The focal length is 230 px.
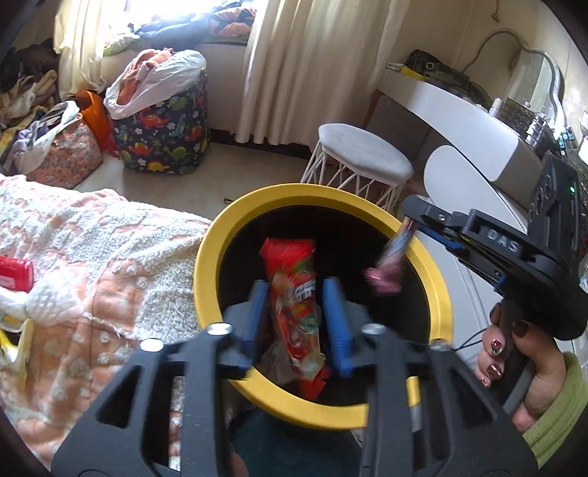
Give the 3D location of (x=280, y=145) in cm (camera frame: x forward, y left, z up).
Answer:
(127.5, 8.0, 52.5)

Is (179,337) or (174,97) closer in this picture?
(179,337)

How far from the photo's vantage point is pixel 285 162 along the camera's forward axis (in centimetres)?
127.7

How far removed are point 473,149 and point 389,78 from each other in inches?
28.16

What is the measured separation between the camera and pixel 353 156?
1.942 feet

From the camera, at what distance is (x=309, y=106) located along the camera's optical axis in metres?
1.05

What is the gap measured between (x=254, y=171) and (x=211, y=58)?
69.8 centimetres

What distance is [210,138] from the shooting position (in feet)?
3.68

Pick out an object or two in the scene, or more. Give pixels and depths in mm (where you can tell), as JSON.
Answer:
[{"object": "red snack packet", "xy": [294, 293]}, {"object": "round bin", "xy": [209, 264], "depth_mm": 169}, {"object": "green sleeve", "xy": [562, 411]}, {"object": "white stool", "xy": [364, 153], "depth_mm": 620}]

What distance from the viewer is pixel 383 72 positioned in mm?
870

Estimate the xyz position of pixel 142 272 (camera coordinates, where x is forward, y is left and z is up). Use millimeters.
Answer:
(169, 136, -35)

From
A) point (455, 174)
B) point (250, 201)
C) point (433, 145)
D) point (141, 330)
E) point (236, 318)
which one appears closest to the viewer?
point (236, 318)

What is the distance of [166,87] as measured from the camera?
25.26 inches

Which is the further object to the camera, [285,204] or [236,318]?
[285,204]

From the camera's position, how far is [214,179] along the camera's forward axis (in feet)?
3.43

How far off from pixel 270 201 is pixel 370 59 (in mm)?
1043

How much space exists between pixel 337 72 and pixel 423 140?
0.67 m

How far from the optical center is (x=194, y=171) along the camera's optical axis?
105.2 cm
